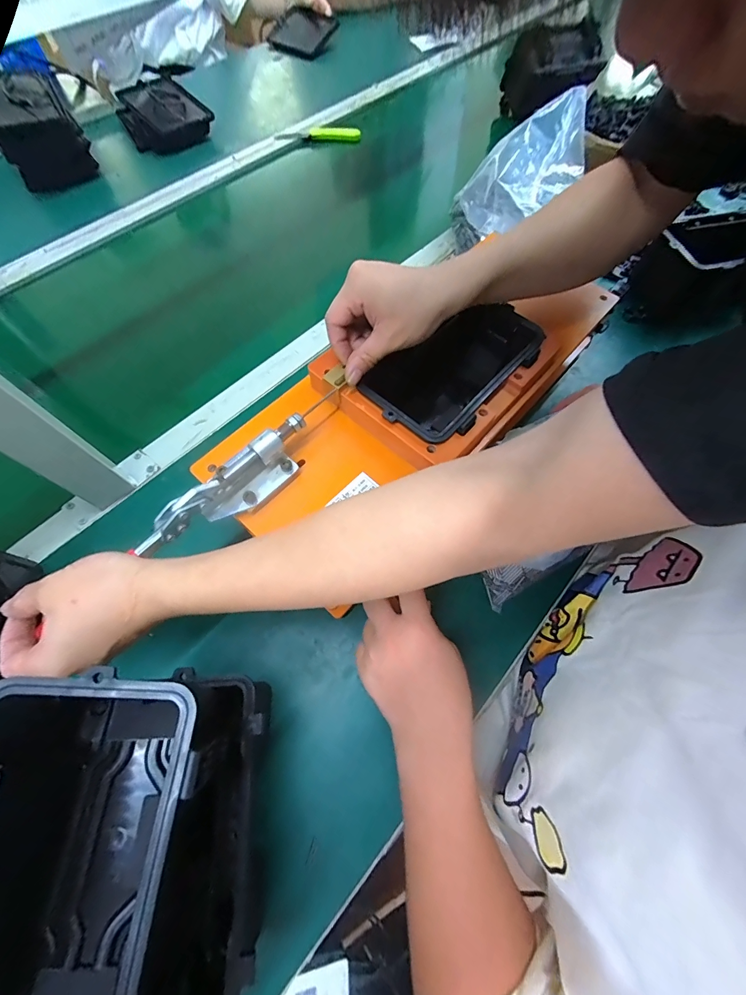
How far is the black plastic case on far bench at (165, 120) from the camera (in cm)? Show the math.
Endpoints: (137, 149), (209, 109)
Physical span ~ 16.1 cm
Span in the image = sqrt((209 - 137)**2 + (149 - 109)**2) = 82 px
Focal length ~ 370 px
Depth = focal length * physical span / span in the image = 370 * 16.1 / 82 = 72.6 cm
